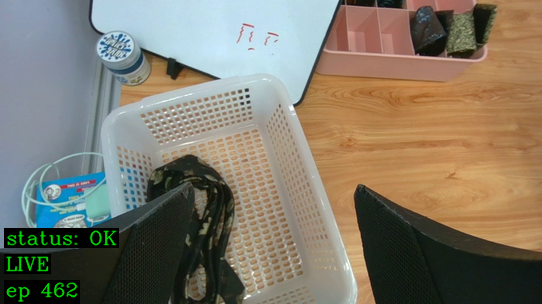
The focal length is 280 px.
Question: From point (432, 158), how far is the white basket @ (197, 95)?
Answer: approximately 42.7 centimeters

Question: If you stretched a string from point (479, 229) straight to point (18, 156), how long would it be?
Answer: approximately 72.6 centimeters

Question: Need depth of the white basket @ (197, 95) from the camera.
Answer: approximately 39.5 centimeters

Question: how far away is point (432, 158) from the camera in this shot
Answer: approximately 50.4 centimeters

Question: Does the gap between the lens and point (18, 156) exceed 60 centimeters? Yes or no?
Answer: no

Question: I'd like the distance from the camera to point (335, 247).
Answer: approximately 34.6 centimeters

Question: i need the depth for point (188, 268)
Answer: approximately 38.5 centimeters

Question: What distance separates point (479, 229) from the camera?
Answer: approximately 47.2 centimeters

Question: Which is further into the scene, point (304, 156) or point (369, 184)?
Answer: point (369, 184)

